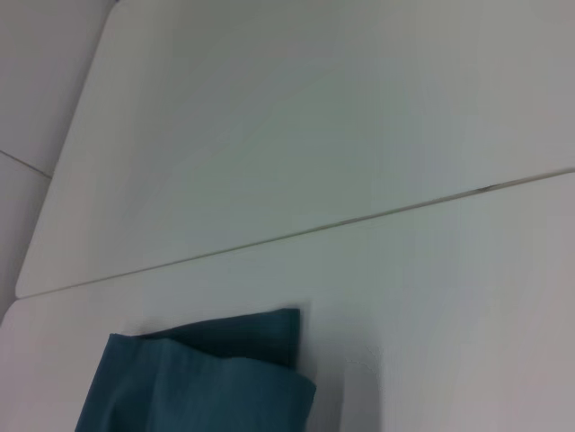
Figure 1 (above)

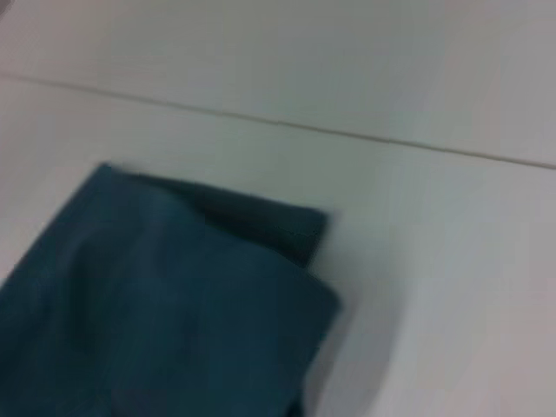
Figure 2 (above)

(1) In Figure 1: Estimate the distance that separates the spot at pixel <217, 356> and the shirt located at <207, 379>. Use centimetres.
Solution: Approx. 4.2 cm
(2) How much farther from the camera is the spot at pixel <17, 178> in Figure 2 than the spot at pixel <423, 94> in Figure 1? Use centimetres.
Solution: 8.3 cm
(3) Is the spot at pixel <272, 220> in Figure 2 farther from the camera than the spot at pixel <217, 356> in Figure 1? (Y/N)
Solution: N
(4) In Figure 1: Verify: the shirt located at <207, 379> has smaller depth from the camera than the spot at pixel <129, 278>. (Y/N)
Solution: Y
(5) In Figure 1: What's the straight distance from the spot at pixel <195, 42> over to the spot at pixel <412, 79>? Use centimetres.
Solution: Approx. 40.0 cm
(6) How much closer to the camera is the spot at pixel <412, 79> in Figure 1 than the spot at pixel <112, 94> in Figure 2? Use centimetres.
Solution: 8.1 cm
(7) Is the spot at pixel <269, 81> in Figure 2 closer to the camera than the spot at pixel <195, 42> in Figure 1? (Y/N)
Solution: Y
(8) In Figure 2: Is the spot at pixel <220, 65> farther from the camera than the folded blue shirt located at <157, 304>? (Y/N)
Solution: Y
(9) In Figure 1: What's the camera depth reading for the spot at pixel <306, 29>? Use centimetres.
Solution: Approx. 59.6 cm
